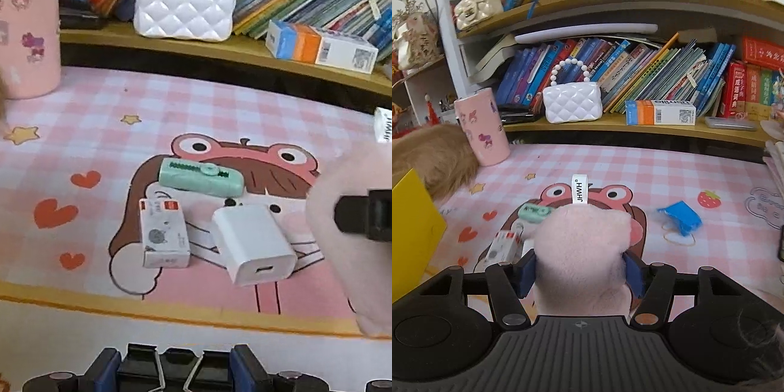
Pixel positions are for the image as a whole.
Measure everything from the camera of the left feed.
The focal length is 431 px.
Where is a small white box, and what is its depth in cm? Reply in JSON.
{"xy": [164, 233], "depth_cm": 28.7}
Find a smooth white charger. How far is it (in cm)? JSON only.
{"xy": [255, 245], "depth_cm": 27.5}
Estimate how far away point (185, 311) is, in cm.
26.3
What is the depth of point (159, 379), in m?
0.128
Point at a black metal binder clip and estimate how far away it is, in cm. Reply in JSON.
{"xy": [174, 383], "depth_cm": 12.8}
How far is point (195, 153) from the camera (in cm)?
38.8
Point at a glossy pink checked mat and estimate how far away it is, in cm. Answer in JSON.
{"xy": [235, 109], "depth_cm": 46.4}
